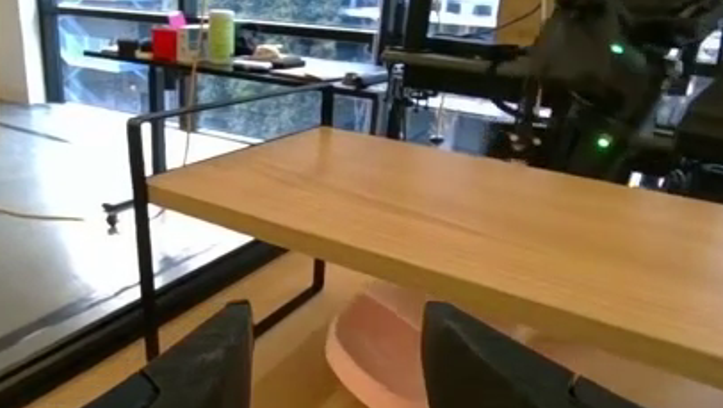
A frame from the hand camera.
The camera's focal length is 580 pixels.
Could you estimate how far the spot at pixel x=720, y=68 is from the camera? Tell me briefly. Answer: About 66.5 centimeters from the camera.
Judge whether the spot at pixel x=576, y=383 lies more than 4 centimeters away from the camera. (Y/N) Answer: Y
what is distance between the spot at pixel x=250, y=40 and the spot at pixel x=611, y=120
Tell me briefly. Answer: I'd say 256.2 centimeters.
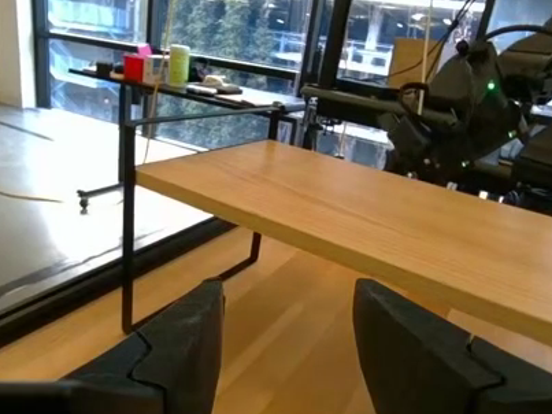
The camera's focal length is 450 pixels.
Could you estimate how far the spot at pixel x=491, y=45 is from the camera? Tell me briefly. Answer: About 50.1 centimeters from the camera.
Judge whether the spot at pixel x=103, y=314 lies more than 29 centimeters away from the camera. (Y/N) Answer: Y
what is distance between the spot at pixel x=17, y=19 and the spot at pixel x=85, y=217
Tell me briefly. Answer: I'd say 286.4 centimeters.
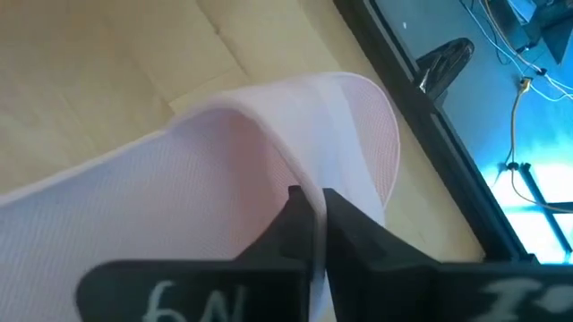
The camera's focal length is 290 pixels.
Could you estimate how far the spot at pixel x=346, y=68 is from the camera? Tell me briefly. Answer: About 20.6 centimeters from the camera.
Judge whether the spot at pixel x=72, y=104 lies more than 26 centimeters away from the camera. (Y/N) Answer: N
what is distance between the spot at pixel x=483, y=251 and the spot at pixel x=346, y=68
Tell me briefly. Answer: I'd say 20.3 centimeters.
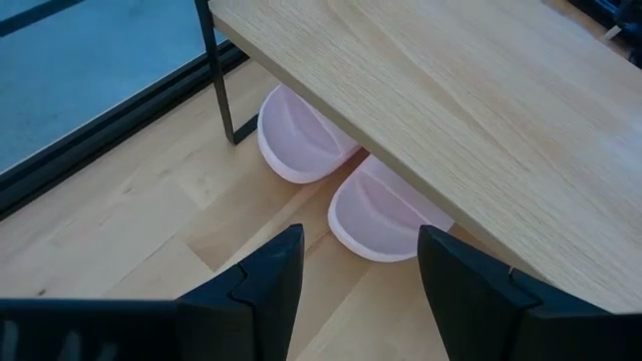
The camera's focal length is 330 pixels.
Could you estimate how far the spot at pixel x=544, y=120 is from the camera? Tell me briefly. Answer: About 18.3 centimeters from the camera.
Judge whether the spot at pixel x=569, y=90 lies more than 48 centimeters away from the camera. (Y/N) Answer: N
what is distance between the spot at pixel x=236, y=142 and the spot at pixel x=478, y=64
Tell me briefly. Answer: I'd say 21.8 centimeters.
